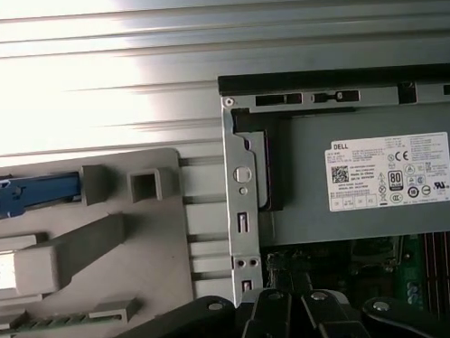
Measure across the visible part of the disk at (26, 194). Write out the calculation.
True size ≈ 2.2 cm
Edges: (24, 177), (28, 207)
Apparent size = √((28 − 24)² + (207 − 177)²) = 30 px
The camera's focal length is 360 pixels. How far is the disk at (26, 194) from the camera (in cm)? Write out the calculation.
Depth = focal length × true size ÷ apparent size = 360 × 2.2 ÷ 30 = 26.4 cm
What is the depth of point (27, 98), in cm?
36.8
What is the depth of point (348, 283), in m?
0.351
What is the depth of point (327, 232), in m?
0.216
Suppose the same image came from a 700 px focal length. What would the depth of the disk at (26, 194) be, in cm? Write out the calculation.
Depth = focal length × true size ÷ apparent size = 700 × 2.2 ÷ 30 = 51.3 cm
